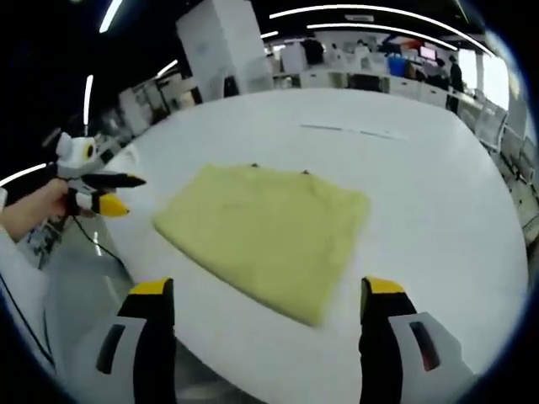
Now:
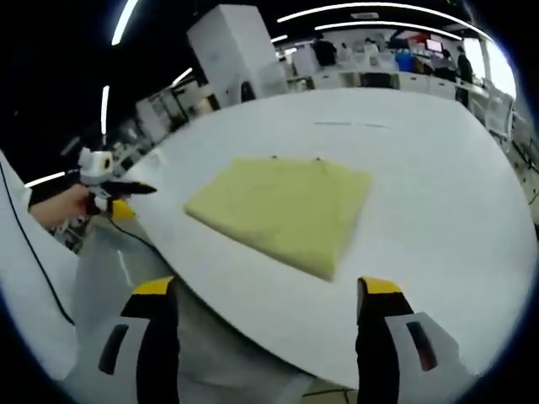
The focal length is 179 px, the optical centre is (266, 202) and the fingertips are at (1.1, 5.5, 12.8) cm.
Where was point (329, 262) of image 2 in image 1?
[317, 306]
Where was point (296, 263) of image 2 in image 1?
[279, 306]
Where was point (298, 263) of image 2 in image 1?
[281, 306]
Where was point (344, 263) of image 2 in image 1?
[336, 304]
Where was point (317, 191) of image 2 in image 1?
[304, 215]
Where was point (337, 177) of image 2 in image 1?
[327, 196]
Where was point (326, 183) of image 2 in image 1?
[314, 204]
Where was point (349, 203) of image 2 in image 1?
[342, 233]
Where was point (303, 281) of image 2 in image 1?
[288, 326]
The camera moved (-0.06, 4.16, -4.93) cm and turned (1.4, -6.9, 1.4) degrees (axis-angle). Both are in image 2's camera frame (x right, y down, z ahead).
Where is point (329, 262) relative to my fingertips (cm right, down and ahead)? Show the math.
In image 1: (317, 306)
Lens distortion: too large to triangulate
Depth ≈ 19.1 cm
Right of the camera ≈ 7.2 cm
Down from the camera ≈ 6.9 cm
Offset = (right, down, depth) - fingertips = (7.2, 6.9, 19.1) - (1.1, 5.5, 12.8) = (6.1, 1.4, 6.3) cm
Between the fingers? no
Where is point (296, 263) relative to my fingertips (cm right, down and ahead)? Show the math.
In image 1: (279, 306)
Lens distortion: too large to triangulate
Depth ≈ 21.7 cm
Right of the camera ≈ 3.8 cm
Down from the camera ≈ 7.8 cm
Offset = (right, down, depth) - fingertips = (3.8, 7.8, 21.7) - (1.1, 5.5, 12.8) = (2.7, 2.3, 8.9) cm
Between the fingers? no
